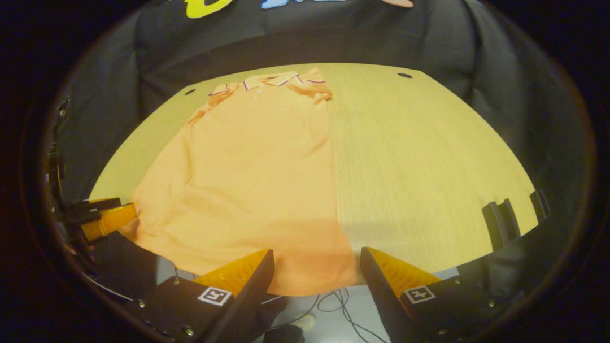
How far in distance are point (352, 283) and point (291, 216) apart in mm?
103

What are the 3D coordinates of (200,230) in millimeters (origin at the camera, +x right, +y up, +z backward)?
(-127, -79, -180)

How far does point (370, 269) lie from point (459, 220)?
0.479 ft

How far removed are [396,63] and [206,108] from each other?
2.424 feet

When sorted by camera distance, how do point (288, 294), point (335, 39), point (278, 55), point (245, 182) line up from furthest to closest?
point (278, 55) → point (335, 39) → point (245, 182) → point (288, 294)

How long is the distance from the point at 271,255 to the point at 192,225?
4.68 inches

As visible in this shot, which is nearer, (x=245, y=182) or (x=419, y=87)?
(x=245, y=182)

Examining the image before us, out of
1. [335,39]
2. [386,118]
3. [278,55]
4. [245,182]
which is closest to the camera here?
[245,182]

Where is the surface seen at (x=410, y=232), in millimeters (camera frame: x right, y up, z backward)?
(111, -74, -158)

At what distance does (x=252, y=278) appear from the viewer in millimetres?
96

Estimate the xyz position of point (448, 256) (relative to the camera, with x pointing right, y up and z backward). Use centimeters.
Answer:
(15.3, -10.5, -12.7)

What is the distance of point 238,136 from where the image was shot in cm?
29.8

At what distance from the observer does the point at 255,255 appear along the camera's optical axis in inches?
5.16

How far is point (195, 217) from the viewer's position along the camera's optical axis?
19.3 cm

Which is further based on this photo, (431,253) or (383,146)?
(383,146)

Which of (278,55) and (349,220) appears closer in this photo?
(349,220)

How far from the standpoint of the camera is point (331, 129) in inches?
11.25

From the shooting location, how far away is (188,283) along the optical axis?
68 mm

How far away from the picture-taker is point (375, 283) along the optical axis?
0.095m

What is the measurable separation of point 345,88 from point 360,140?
0.744ft

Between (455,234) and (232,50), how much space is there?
37.30 inches

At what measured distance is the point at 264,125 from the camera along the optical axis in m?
0.313

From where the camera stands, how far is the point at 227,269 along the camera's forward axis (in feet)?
0.341
